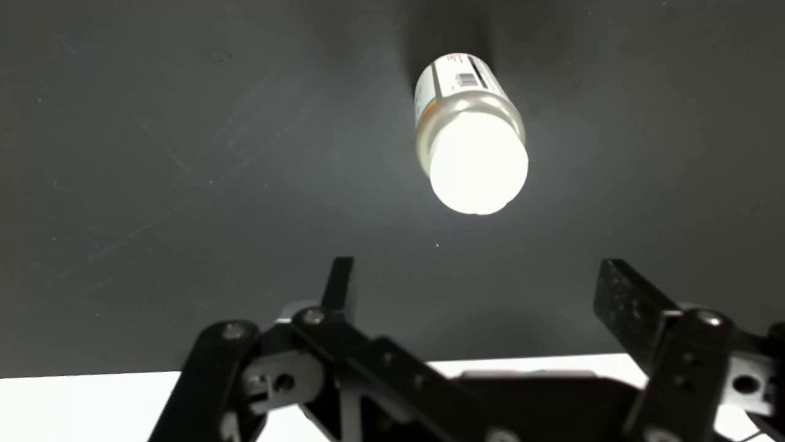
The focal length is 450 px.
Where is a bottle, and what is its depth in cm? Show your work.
Pixel: (470, 137)
Endpoints: (415, 140), (523, 127)
Size in the image = √((523 − 415)² + (140 − 127)²) = 109 px
Actual size ≈ 4.7 cm
Distance = focal length × actual size ÷ size in the image = 450 × 4.7 ÷ 109 = 19.4 cm
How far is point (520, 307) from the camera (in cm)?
37.3
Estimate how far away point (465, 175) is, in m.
0.185
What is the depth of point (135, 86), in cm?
27.9
